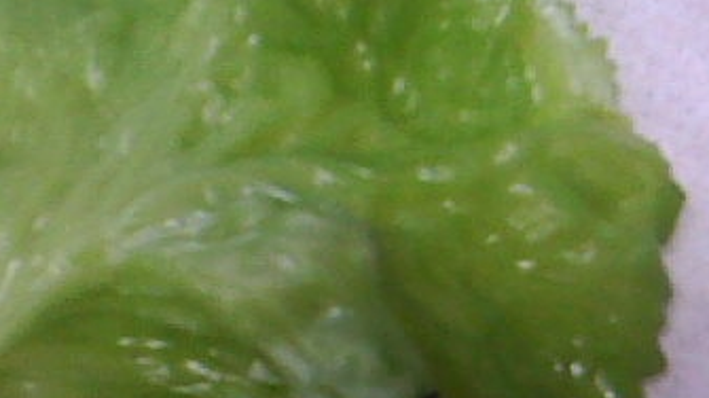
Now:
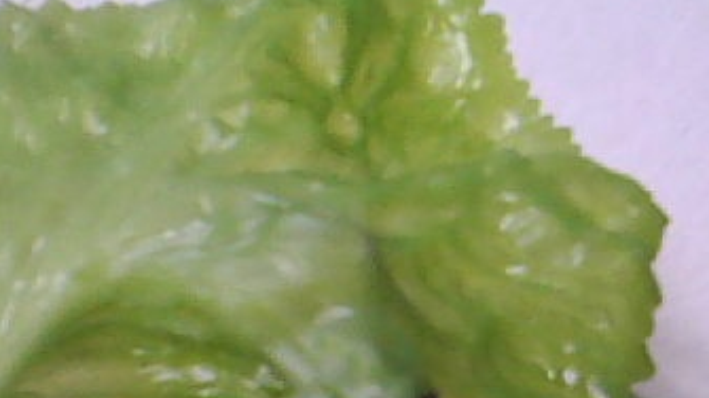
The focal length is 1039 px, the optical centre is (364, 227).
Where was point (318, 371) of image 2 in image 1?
moved
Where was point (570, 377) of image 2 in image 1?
moved
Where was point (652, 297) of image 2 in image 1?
moved
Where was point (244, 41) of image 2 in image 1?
moved
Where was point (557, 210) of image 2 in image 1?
moved
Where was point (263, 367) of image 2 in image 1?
moved
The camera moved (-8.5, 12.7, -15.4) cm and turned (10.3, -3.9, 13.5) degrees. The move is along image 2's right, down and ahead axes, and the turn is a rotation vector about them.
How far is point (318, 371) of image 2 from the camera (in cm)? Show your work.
In image 1: it moved, so can't triangulate
Depth ≈ 11.5 cm
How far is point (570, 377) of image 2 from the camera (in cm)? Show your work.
In image 1: it moved, so can't triangulate
Depth ≈ 13.0 cm
